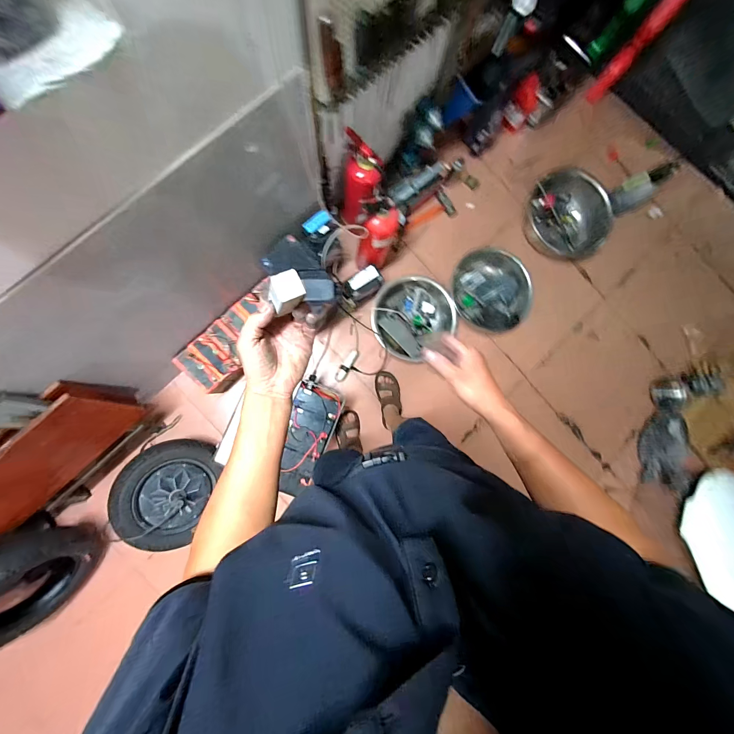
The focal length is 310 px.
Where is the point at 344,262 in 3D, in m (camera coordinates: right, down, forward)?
(-0.101, -0.462, 1.378)

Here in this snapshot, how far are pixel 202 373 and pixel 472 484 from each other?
1.178 metres

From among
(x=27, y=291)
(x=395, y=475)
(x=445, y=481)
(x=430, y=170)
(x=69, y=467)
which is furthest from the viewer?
(x=430, y=170)

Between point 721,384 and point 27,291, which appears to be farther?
point 721,384

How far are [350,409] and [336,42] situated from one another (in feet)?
3.671

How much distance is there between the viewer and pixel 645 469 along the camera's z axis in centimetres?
148.4

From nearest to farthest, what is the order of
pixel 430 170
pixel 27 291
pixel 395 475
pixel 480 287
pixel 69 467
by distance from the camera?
pixel 395 475 → pixel 27 291 → pixel 69 467 → pixel 430 170 → pixel 480 287

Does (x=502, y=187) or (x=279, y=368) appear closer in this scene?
(x=279, y=368)

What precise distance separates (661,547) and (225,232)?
93.51 inches

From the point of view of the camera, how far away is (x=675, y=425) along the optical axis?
1.457m

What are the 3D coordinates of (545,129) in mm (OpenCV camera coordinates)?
(878, -1170, 1538)

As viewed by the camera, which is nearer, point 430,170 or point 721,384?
point 430,170

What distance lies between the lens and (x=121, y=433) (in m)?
1.099

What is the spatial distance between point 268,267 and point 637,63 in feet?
6.171

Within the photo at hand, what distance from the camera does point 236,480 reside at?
1.234 ft

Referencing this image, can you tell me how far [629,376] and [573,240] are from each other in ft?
2.330

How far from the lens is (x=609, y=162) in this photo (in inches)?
61.70

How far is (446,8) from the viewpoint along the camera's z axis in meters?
0.799

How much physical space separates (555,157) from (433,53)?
105.1 cm

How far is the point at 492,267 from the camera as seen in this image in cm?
142.0

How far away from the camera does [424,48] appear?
2.778 feet

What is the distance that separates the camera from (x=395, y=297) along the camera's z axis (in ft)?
4.500

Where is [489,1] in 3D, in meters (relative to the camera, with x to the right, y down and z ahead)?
(0.372, -1.107, 0.947)
